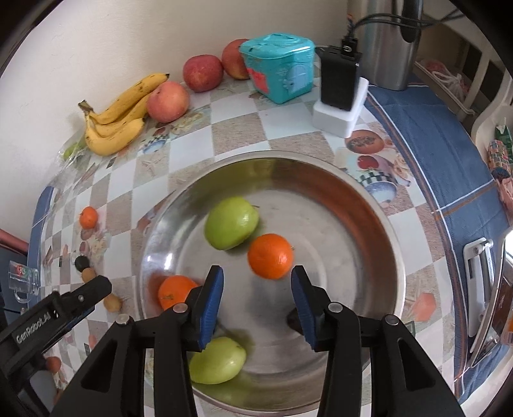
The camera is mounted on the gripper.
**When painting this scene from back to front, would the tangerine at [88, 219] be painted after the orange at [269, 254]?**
no

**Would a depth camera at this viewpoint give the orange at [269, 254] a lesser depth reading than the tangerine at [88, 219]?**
yes

